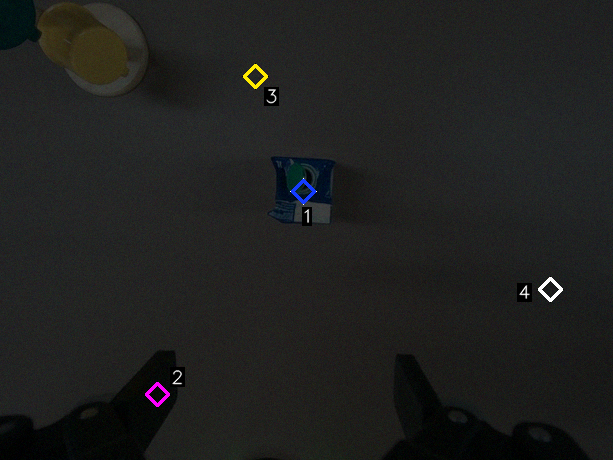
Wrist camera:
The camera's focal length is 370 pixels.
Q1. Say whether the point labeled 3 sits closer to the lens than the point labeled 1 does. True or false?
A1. false

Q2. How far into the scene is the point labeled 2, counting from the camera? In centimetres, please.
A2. Relative to the camera, the point labeled 2 sits at a depth of 13.1 centimetres.

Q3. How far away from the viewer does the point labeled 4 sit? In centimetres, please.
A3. From the viewpoint of this photo, the point labeled 4 is 61.7 centimetres away.

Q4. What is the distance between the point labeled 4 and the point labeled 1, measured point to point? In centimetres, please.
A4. A straight line from the point labeled 4 to the point labeled 1 would be 48.4 centimetres long.

